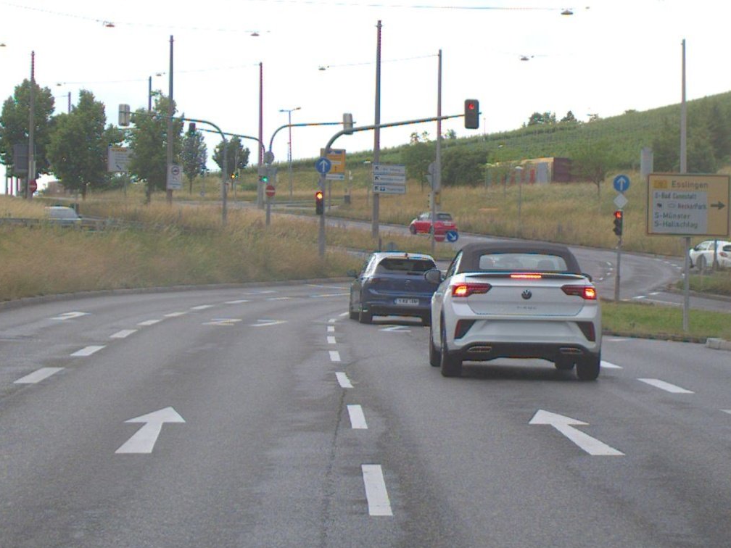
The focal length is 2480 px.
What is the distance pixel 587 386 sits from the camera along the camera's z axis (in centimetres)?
2489

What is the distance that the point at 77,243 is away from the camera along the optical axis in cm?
6339

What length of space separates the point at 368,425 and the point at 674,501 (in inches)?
215

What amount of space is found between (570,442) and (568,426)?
1.41 meters

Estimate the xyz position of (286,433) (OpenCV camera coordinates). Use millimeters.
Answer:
(-582, 1159, 18213)

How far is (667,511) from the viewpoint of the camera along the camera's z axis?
1336cm

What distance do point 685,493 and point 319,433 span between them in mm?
4545

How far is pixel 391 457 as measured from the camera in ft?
53.1

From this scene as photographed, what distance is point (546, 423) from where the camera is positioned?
1941 centimetres

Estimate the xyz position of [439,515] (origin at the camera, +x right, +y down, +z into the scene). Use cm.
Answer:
(38, 125, 1292)

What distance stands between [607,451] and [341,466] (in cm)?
221

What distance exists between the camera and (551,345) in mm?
26967

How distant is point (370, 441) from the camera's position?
57.3 ft

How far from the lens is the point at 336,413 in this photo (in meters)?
20.4

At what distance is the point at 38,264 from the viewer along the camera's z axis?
5252 cm

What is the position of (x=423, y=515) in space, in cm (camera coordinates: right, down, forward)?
(30, 126, 1307)
